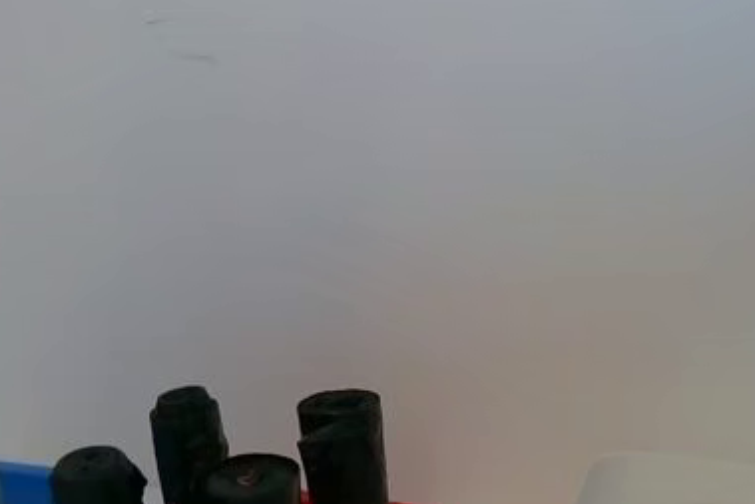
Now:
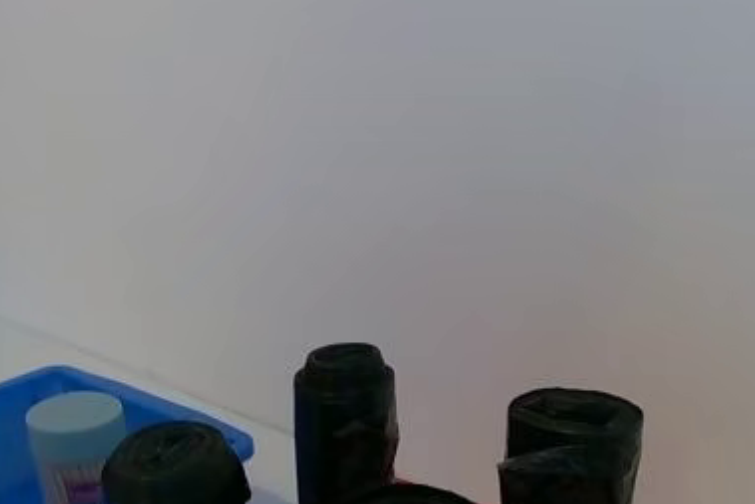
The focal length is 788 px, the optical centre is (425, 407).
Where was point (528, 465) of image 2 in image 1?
[315, 437]
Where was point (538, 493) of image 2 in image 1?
[324, 454]
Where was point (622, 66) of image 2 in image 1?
[336, 177]
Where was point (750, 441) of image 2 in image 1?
[466, 412]
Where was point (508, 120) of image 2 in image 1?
[265, 218]
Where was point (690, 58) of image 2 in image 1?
[377, 170]
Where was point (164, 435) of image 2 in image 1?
[83, 455]
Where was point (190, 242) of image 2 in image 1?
[14, 337]
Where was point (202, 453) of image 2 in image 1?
[112, 460]
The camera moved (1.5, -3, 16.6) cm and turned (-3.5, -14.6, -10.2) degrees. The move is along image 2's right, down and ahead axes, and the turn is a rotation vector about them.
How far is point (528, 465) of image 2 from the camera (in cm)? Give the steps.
Match in image 1: (315, 437)
Lens distortion: small
Without the rotation = (315, 437) rotated by (3.5, 14.6, 10.2) degrees = (517, 387)
Shift in y = 387 - 465 = -78 px
Pixels from centre = 387 - 407 = -20 px
Depth = (focal length * move down - pixels from centre * move ahead) / shift = (788 * (-3) - (-20) * 16.6) / (-78) = (-2364 - (-332)) / (-78) = -2032 / (-78) = 26.1 cm
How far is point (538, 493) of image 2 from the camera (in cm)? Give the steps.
Match in image 1: (324, 454)
Lens distortion: small
Without the rotation = (324, 454) rotated by (3.5, 14.6, 10.2) degrees = (522, 405)
Shift in y = 405 - 493 = -88 px
Pixels from centre = 405 - 407 = -2 px
Depth = (focal length * move down - pixels from centre * move ahead) / shift = (788 * (-3) - (-2) * 16.6) / (-88) = (-2364 - (-33.2)) / (-88) = -2330.8 / (-88) = 26.5 cm
